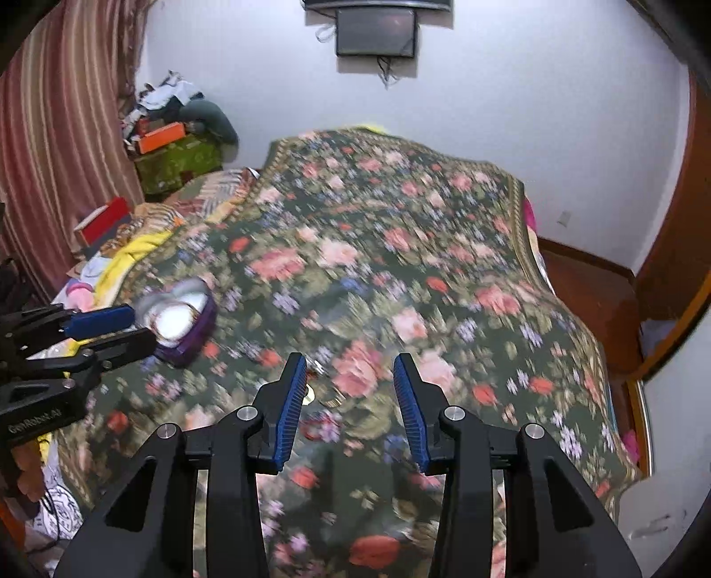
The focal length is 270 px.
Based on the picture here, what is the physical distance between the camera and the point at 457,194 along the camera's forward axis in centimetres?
60.9

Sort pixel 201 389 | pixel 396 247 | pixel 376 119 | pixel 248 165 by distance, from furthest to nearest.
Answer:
pixel 248 165 → pixel 376 119 → pixel 396 247 → pixel 201 389

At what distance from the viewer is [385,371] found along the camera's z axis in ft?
0.746

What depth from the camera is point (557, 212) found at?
3.982 ft

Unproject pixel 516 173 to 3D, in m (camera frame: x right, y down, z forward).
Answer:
(0.914, -0.649, 1.165)

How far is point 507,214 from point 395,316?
55.2 centimetres

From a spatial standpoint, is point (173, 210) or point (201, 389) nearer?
point (201, 389)

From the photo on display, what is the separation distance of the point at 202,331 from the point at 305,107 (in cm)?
144.0

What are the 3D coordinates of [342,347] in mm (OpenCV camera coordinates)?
(-4, 50, 251)

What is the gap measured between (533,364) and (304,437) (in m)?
0.200

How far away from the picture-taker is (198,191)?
95.8 cm

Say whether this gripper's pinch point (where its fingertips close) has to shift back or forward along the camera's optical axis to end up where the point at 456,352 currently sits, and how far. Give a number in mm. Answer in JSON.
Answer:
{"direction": "forward", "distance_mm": 83}

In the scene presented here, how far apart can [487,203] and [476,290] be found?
1.459 ft

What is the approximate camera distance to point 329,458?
17.6cm

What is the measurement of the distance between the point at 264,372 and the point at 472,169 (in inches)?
28.68

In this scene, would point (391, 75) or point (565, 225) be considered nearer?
point (391, 75)

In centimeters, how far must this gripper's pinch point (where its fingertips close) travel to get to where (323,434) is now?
10.1

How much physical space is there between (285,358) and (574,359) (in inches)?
11.17

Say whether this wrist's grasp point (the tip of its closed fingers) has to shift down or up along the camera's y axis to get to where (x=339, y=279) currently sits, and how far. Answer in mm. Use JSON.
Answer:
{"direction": "up", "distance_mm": 52}

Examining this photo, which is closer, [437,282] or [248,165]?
[437,282]

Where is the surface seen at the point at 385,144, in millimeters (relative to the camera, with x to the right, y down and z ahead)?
(115, -436, 710)

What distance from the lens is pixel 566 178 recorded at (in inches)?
41.40

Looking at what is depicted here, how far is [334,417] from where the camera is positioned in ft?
0.681

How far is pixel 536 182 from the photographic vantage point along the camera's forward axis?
3.782ft

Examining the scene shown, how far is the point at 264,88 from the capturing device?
46.18 inches

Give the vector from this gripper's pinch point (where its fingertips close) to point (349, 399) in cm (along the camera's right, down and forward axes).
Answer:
(0.1, 5.2, 9.0)

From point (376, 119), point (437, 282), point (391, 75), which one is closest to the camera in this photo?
point (437, 282)
